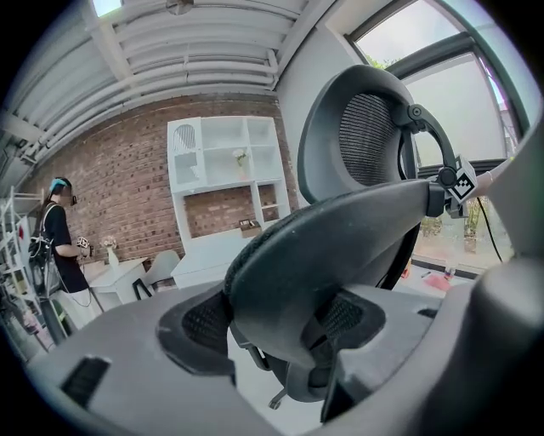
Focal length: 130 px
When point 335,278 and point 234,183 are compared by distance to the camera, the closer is point 335,278.
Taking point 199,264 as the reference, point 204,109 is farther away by 16.7 inches.
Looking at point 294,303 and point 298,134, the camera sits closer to point 294,303.
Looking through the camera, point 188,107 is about 42.4 inches away.
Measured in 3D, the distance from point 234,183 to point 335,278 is 46.7 inches.
